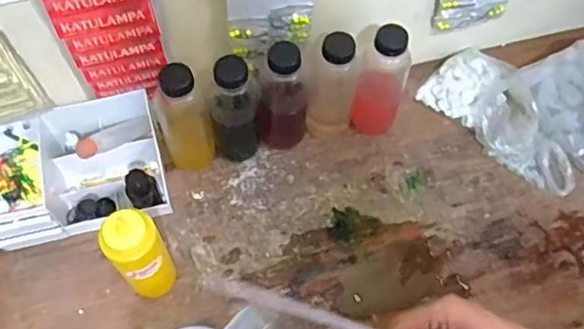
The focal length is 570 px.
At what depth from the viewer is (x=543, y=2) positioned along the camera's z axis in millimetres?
906

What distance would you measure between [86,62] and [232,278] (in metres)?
0.325

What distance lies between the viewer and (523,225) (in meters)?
0.802

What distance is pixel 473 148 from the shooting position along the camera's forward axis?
2.803 feet

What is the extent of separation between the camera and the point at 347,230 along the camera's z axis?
789 millimetres

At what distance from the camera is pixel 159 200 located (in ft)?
2.521

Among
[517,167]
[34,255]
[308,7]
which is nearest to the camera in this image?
[308,7]

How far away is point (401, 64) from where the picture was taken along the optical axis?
74.7 centimetres

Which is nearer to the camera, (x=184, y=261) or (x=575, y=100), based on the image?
(x=184, y=261)

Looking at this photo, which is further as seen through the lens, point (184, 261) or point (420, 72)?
point (420, 72)

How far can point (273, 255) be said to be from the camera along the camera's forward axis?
2.530 ft

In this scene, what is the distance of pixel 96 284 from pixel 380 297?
37.4 cm

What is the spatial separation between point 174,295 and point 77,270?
0.438 feet

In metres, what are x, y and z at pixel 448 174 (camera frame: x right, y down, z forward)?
(0.228, 0.014, 0.836)

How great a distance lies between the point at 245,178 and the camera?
823 mm

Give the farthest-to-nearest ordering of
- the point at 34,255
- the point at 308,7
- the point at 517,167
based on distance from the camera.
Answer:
the point at 517,167 → the point at 34,255 → the point at 308,7

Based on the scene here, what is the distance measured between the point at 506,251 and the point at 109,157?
57.0 centimetres

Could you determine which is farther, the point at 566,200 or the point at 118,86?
the point at 566,200

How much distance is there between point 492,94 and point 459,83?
50mm

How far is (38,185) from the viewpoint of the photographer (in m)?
0.704

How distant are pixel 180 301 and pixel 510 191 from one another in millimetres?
483

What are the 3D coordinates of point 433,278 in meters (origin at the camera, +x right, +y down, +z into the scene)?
(0.189, 0.152, 0.764)

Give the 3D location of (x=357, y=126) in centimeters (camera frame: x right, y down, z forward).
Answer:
(9.9, -5.7, 85.9)
